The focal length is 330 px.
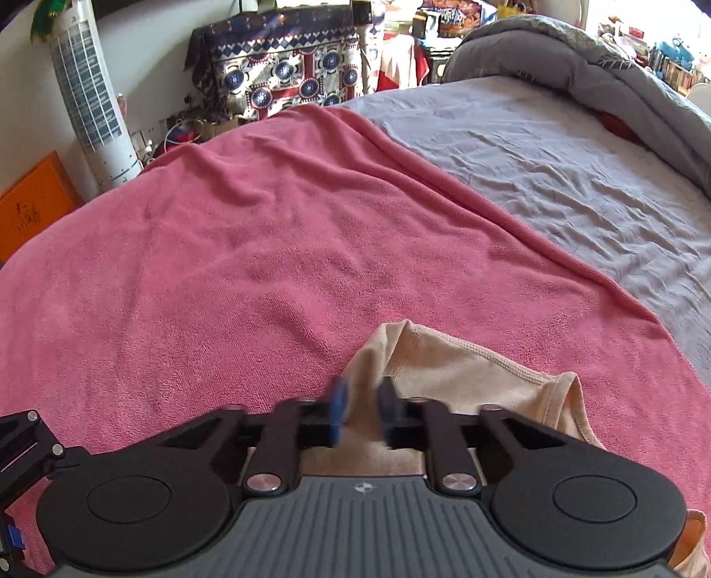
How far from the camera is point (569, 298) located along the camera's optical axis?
0.709 feet

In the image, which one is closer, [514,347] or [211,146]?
[514,347]

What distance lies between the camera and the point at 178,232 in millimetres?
250

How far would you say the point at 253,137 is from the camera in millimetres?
337

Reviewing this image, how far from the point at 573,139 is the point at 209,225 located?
52.7cm

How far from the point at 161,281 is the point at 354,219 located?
0.16m

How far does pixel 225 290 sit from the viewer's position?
0.712ft

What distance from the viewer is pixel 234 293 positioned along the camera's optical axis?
0.21 m

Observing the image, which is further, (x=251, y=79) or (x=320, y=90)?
(x=320, y=90)

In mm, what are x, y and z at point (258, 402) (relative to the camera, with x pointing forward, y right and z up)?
(172, -58, -53)

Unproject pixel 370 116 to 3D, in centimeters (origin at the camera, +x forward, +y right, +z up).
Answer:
(39.0, 1.0, 25.2)

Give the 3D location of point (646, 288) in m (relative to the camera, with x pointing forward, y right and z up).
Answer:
(0.232, 0.272, 0.017)

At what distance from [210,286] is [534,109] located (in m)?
0.60

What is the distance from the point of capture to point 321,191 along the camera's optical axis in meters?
0.29

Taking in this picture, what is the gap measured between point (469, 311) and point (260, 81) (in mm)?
1206

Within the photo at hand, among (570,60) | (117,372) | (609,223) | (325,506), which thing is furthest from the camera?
(570,60)

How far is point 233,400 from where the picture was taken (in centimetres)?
17.1

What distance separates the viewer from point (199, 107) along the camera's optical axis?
1034 millimetres

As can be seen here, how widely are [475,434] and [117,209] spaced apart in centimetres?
36.4

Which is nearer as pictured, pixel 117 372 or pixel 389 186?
pixel 117 372

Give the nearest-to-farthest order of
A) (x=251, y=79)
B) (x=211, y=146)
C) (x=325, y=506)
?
(x=325, y=506)
(x=211, y=146)
(x=251, y=79)

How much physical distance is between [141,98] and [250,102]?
18.50 inches

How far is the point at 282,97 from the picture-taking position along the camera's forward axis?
1070 mm
